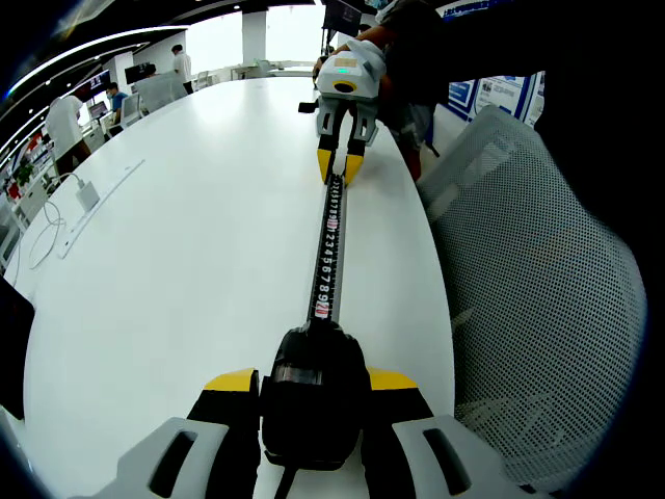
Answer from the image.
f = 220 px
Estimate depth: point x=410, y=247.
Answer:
24.5 centimeters
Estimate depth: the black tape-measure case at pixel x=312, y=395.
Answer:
7.6 centimeters
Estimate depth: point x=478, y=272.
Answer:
20.4 centimeters
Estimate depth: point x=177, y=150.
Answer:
37.5 centimeters
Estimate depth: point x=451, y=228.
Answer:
26.2 centimeters
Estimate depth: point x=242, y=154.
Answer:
35.2 centimeters
